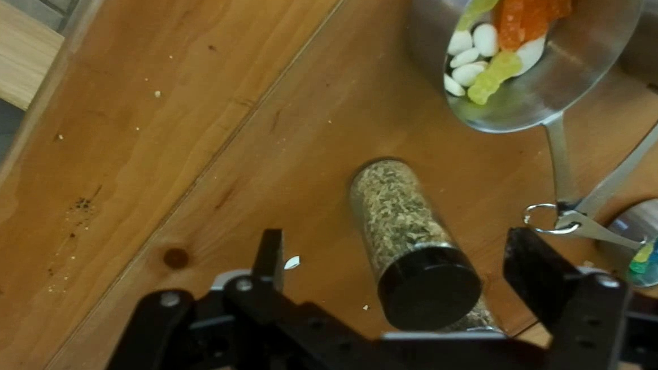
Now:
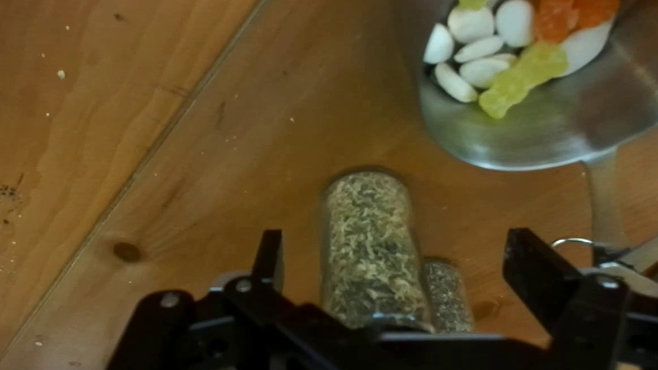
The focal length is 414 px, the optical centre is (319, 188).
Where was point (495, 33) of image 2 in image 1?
[473, 46]
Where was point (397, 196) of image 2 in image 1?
[412, 176]
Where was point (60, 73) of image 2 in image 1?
[157, 93]
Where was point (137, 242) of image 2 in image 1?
[187, 246]
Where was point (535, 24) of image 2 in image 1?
[498, 40]
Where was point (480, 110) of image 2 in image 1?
[469, 100]
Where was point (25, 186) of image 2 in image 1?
[99, 198]
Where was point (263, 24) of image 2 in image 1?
[315, 48]
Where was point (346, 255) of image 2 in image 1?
[386, 214]
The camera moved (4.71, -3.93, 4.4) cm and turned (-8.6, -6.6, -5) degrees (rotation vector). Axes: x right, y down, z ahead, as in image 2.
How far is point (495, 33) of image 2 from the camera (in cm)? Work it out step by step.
Match in image 1: (473, 46)
Lens distortion: small
Corrected for the turn = (473, 46) rotated by (8.6, 6.6, 5) degrees = (559, -20)
Parallax in x = 559 − 495 = 64 px
Pixels from centre = 559 − 319 = 240 px
Depth = (focal length × move right − pixels from centre × move ahead) ÷ parallax = (414 × 4.71 − 240 × 4.4) ÷ 64 = (1949.94 − 1056) ÷ 64 = 893.94 ÷ 64 = 14.0 cm
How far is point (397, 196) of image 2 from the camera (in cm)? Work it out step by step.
Match in image 1: (412, 176)
Lens distortion: small
Corrected for the turn = (412, 176) rotated by (8.6, 6.6, 5) degrees = (469, 122)
Parallax in y = 122 − 196 = -74 px
Pixels from centre = 122 − 188 = -66 px
Depth = (focal length × move down − pixels from centre × move ahead) ÷ parallax = (414 × (-3.93) − (-66) × 4.4) ÷ (-74) = (-1627.02 − (-290.4)) ÷ (-74) = -1336.62 ÷ (-74) = 18.1 cm
